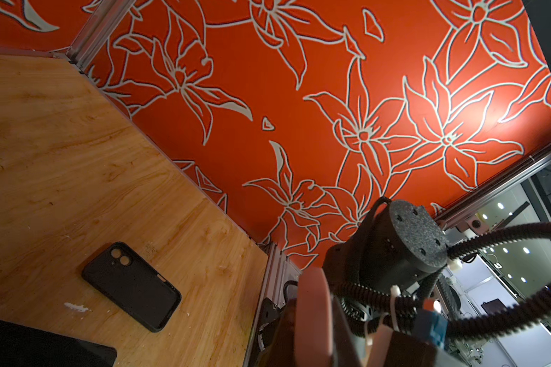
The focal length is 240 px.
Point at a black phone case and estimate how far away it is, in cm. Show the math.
Position in the image: (133, 285)
Edges: (97, 256), (171, 314)
Apparent span = sqrt((171 - 97)^2 + (314 - 256)^2) = 94 px
Actual span: about 15.2 cm
Distance = focal length * actual span / apparent span = 240 * 15.2 / 94 = 38.8 cm
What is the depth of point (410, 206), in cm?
21.1
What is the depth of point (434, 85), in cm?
64.9
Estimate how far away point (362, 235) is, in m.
0.214
